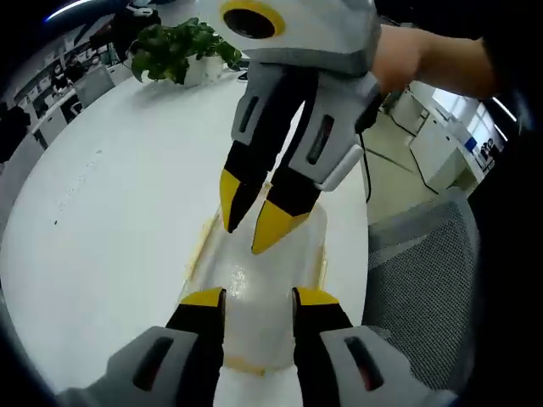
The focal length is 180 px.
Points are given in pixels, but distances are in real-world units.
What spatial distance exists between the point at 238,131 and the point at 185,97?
0.485 meters

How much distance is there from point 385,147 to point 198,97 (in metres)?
2.443

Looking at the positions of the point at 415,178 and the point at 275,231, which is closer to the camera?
the point at 275,231

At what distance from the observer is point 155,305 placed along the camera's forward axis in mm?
165

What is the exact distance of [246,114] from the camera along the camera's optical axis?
4.37 inches

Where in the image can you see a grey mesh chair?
[424, 280]

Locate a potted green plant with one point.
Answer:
[182,51]

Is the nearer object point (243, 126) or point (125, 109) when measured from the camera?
point (243, 126)

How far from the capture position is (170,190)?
0.842ft

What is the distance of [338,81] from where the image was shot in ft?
0.220

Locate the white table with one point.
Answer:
(102, 212)

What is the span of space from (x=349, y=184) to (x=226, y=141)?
250 millimetres

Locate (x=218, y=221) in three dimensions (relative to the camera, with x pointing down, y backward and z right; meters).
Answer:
(0.023, -0.239, -0.065)

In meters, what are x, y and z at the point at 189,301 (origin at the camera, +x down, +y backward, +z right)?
(0.053, -0.083, -0.042)

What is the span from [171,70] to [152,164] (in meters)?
0.368

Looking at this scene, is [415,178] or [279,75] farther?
[415,178]

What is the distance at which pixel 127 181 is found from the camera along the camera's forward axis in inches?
10.07

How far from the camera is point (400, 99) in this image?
2.320 metres

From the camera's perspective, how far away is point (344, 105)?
69 mm

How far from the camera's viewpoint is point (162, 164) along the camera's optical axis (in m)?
0.284

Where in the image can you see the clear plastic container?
[254,284]
